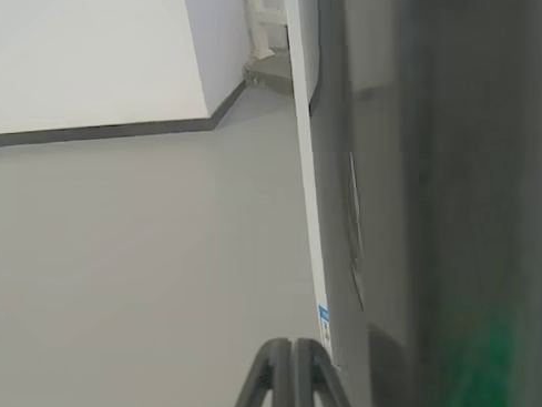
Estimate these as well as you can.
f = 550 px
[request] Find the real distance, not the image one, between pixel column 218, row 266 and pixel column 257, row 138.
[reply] about 0.70 m
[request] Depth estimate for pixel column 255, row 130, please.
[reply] about 1.69 m
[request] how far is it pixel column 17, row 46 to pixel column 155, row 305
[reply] about 1.26 m
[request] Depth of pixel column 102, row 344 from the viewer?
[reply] about 0.83 m
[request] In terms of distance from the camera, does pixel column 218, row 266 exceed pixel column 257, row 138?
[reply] no
